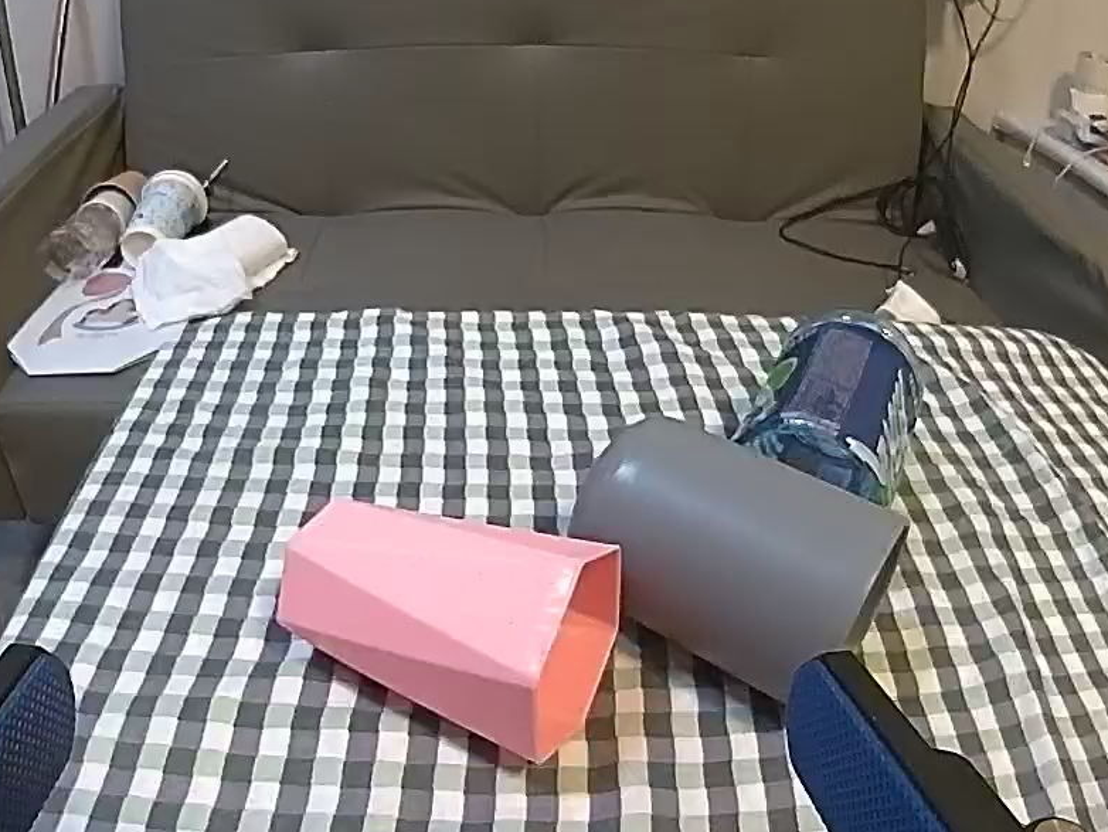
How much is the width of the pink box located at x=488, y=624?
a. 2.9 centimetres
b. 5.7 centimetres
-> b
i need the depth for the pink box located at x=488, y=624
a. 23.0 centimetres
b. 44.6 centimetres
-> a
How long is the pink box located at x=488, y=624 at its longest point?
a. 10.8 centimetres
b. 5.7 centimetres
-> a
